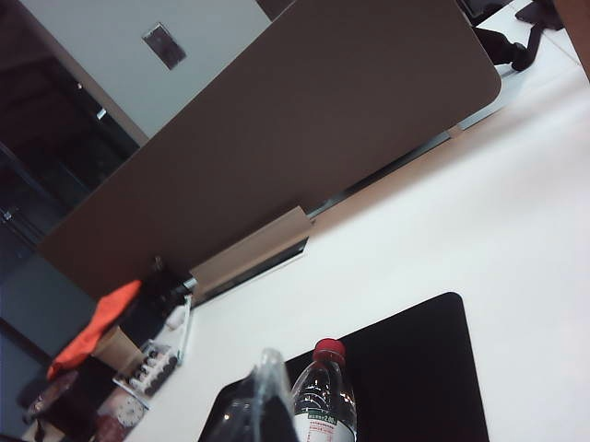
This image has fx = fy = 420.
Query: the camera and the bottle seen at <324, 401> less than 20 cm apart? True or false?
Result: false
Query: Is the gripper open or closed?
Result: It can't be told from this view, as only a blurry shape that may be part of the gripper is visible.
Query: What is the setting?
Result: It looks like an indoor office or workspace with a white desk.
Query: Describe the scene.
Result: A tilted view shows a white desk with a dark divider panel along its back. A clear bottle with a red cap stands by a flat black rectangular item, partly behind a blurry dark shape that may be part of the gripper. On the left are a bright orange item and a clutter of small objects.
